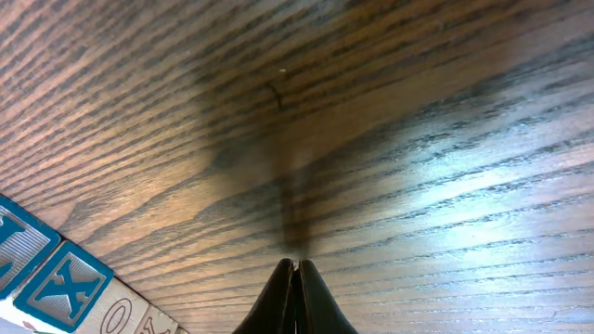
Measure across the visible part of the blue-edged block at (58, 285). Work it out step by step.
Real span ≈ 2.9 cm
Opposite edges: (38, 271), (91, 308)
Span in the image = √((91 − 38)² + (308 − 271)²) = 65 px
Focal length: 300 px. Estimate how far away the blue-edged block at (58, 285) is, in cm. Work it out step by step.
Depth = focal length × real span ÷ span in the image = 300 × 2.9 ÷ 65 = 13.4 cm
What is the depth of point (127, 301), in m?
0.157
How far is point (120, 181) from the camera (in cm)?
9.4
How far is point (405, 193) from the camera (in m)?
0.072
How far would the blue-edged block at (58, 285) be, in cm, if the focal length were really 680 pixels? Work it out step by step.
Depth = focal length × real span ÷ span in the image = 680 × 2.9 ÷ 65 = 30.3 cm
